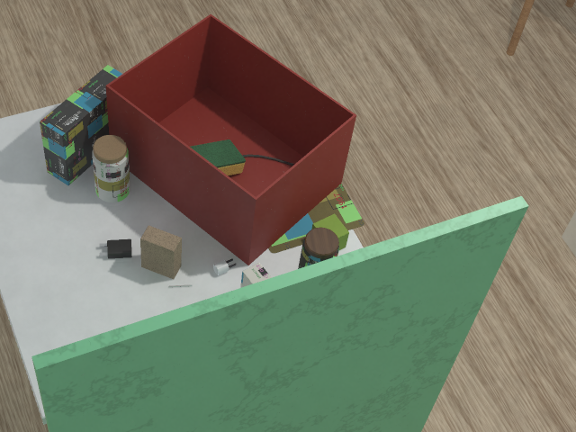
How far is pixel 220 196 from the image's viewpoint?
194.5 cm

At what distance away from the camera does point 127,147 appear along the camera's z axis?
2.088 m

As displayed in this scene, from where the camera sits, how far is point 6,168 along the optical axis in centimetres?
212.4

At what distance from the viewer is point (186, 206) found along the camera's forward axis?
2065mm

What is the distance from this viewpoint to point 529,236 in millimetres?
3078

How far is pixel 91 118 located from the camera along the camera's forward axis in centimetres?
204.5

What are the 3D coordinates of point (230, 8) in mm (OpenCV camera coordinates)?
(-201, -730, 3553)

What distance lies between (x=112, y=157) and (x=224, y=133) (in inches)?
12.91

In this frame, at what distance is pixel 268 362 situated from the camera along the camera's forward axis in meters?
1.524

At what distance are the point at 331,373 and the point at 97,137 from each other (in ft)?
2.538

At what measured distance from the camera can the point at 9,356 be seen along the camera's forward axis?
2.674 meters

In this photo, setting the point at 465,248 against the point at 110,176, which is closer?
the point at 465,248

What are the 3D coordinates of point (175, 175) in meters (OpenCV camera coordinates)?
(-0.226, -0.082, 2.018)

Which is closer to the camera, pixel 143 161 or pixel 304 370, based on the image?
pixel 304 370

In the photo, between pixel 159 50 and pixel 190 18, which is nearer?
pixel 159 50

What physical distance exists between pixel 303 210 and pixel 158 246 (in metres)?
0.335

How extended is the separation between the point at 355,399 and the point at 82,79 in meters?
1.851

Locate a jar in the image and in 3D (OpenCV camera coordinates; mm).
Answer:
[111,168], at (-351, -94, 2001)

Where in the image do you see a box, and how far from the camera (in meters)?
[161, 252], 1.940 meters
